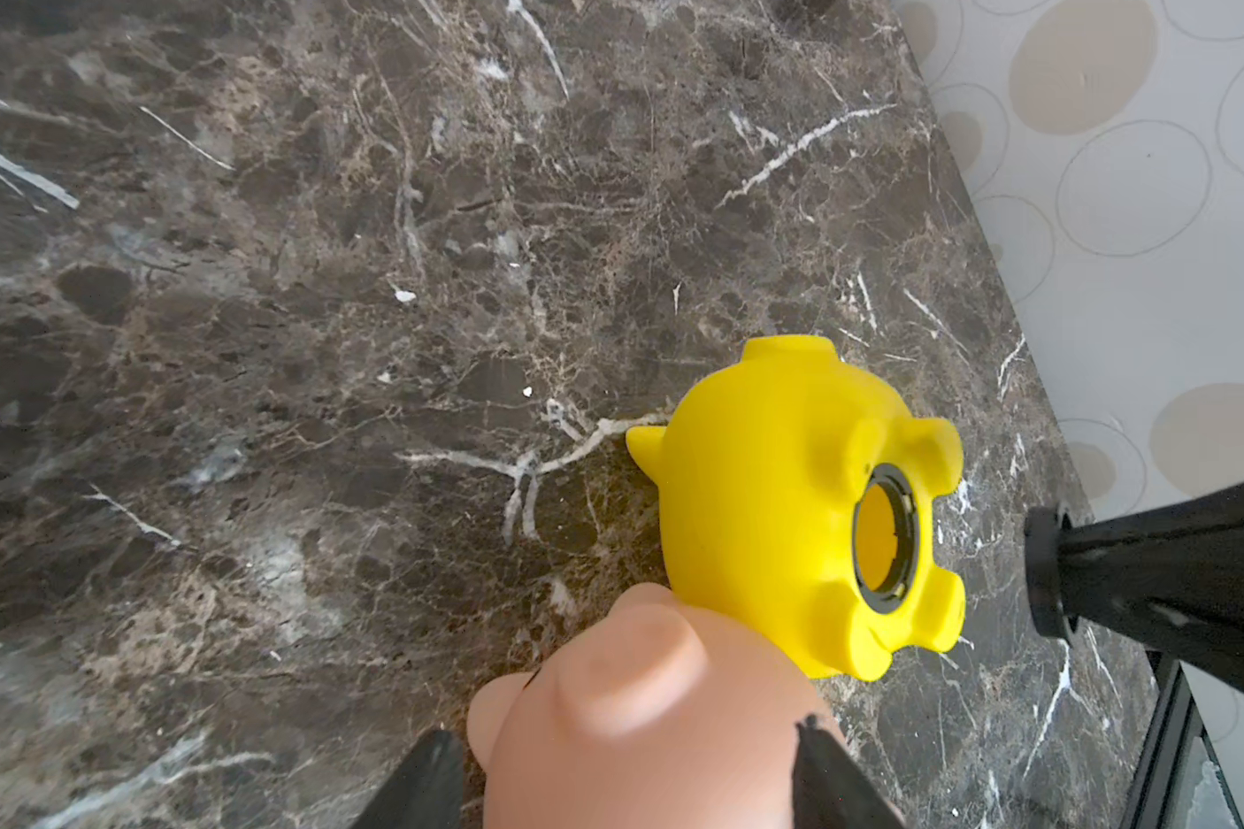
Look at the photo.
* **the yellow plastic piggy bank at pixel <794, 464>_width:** 4.3 inches.
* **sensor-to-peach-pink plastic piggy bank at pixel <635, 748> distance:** 5.3 inches.
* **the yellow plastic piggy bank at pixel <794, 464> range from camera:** 7.2 inches.
